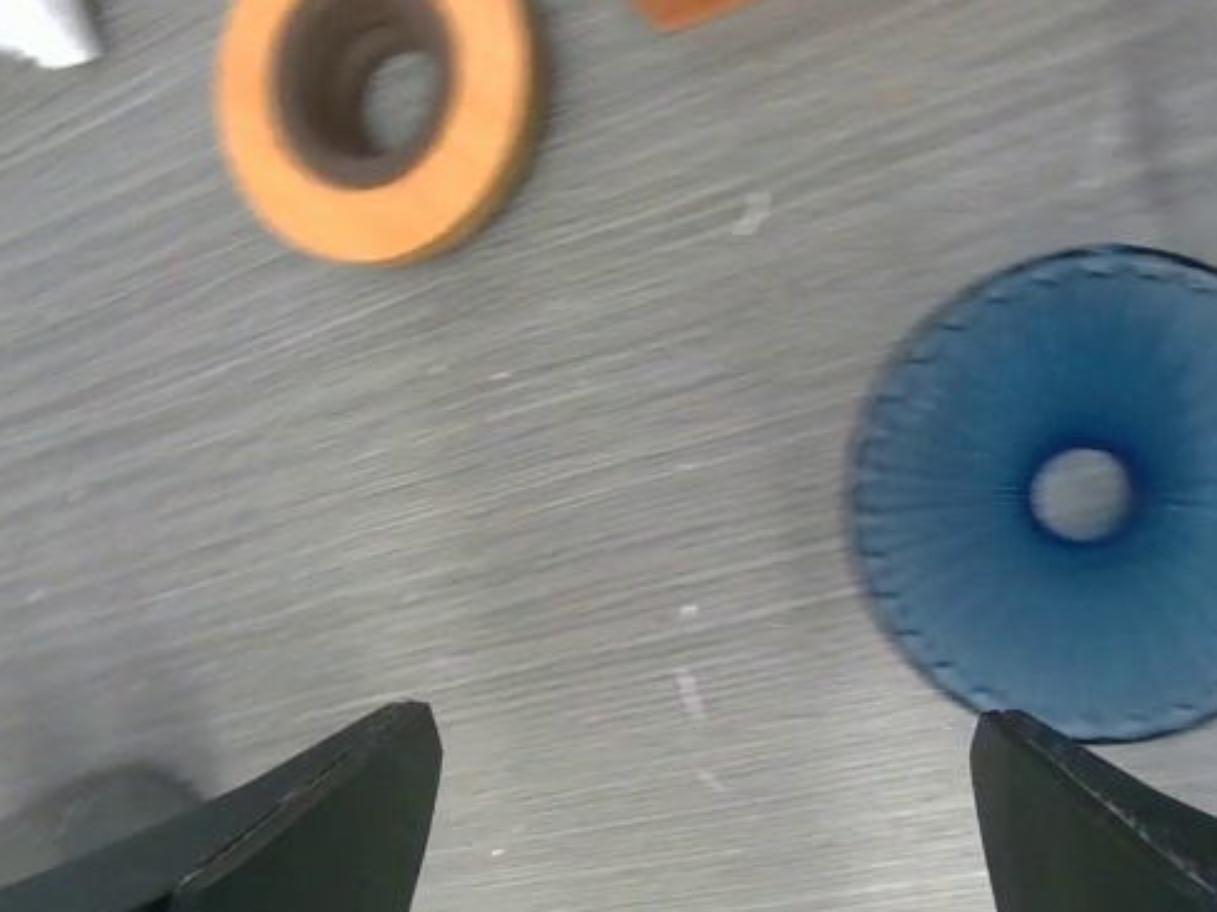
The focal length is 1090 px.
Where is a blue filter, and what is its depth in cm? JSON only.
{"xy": [1110, 453], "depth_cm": 27.6}
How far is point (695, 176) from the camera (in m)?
0.30
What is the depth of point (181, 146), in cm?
35.0
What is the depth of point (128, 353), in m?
0.36
